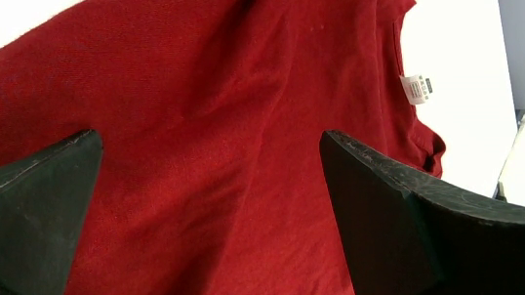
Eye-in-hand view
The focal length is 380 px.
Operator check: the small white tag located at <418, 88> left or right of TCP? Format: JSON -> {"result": "right"}
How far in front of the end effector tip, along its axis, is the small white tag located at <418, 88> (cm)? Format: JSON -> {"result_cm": 11.0}
